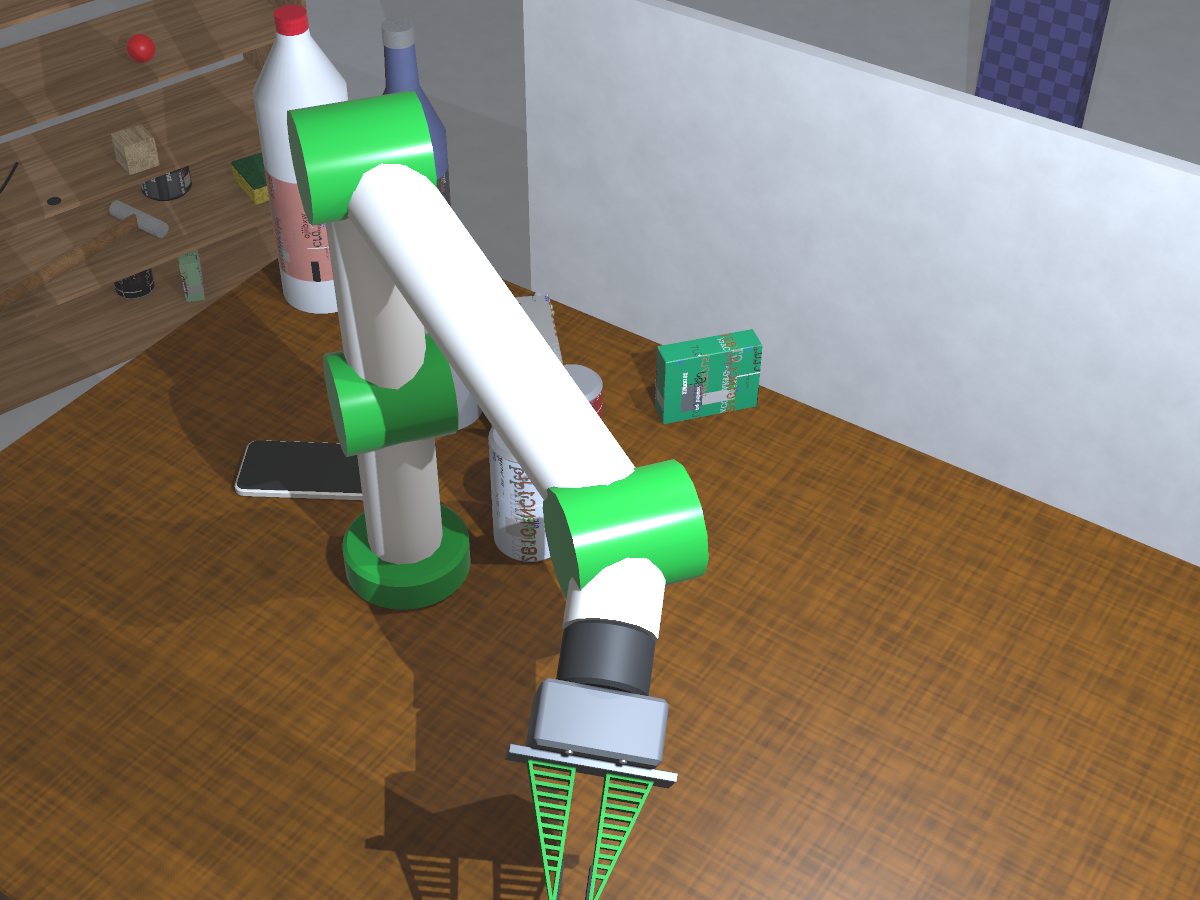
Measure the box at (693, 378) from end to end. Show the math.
Physical size ≈ 10.1 cm
Endpoints: (655, 386), (760, 366)
Apparent size = √((760 − 655)² + (386 − 366)²) = 107 px
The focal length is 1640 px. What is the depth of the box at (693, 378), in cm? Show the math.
Depth = focal length × physical size / apparent size = 1640 × 10.1 / 107 = 154.8 cm
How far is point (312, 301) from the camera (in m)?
1.671
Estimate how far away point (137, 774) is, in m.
1.247
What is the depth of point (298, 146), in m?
1.129
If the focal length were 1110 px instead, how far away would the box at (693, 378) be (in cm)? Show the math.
Depth = focal length × physical size / apparent size = 1110 × 10.1 / 107 = 104.8 cm
